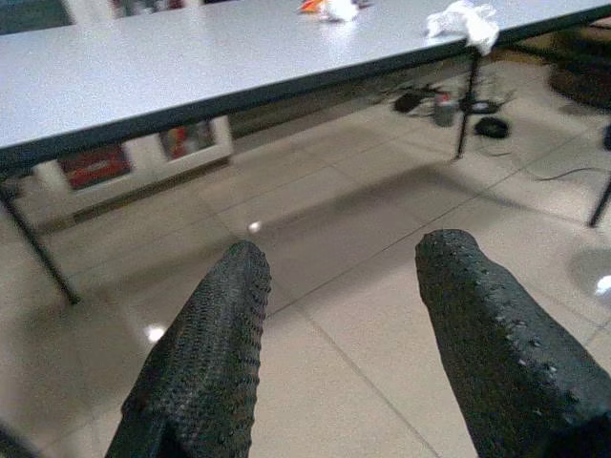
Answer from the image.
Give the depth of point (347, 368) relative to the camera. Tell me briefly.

That's 35.2 inches.

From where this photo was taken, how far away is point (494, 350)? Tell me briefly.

Point (494, 350) sits about 2.5 inches away.

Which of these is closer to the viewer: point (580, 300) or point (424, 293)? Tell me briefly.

Closer: point (424, 293)

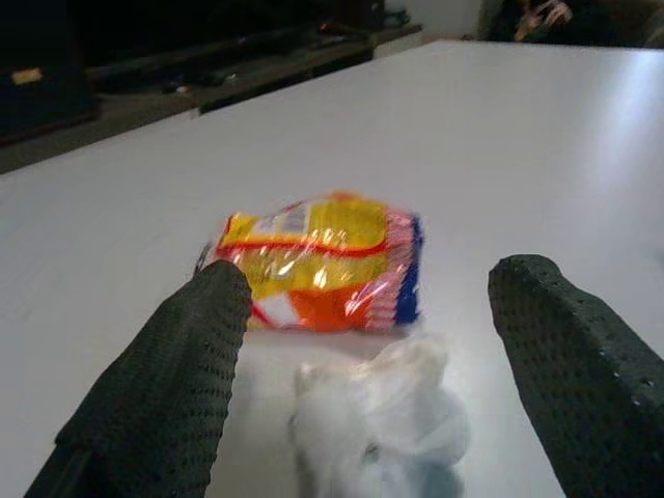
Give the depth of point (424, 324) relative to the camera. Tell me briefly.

That's 7.6 inches.

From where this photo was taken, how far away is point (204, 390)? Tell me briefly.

Point (204, 390) sits about 2.8 inches away.

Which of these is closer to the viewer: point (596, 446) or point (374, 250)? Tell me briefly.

Closer: point (596, 446)

